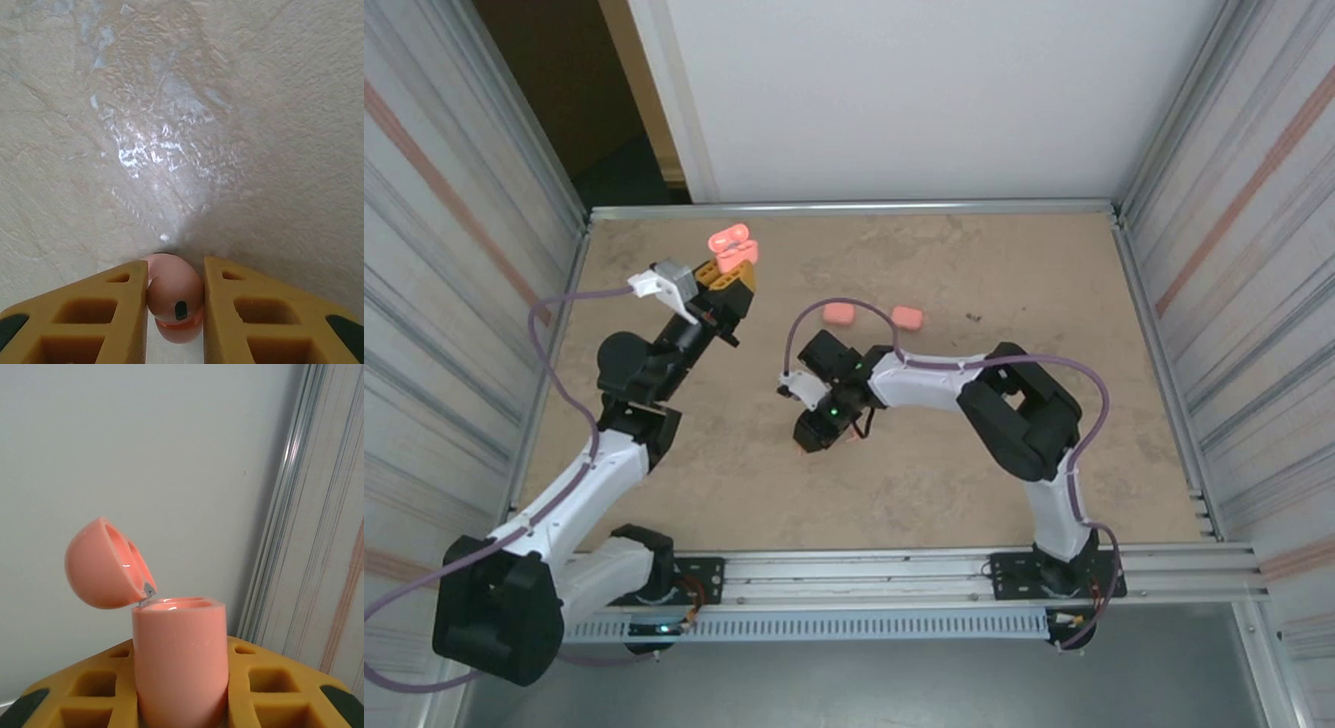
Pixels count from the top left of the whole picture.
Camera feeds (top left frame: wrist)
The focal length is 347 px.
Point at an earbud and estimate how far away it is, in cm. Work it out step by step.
Position in the image: (174, 291)
Opposite edges: (174, 255), (177, 343)
Apparent size = sqrt((177 - 174)**2 + (343 - 255)**2) = 88 px
Real size ~ 2.3 cm
Distance from the camera = focal length * real size / apparent size = 347 * 2.3 / 88 = 9.1 cm
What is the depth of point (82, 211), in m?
0.114
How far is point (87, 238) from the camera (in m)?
0.114
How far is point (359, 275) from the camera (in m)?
0.080
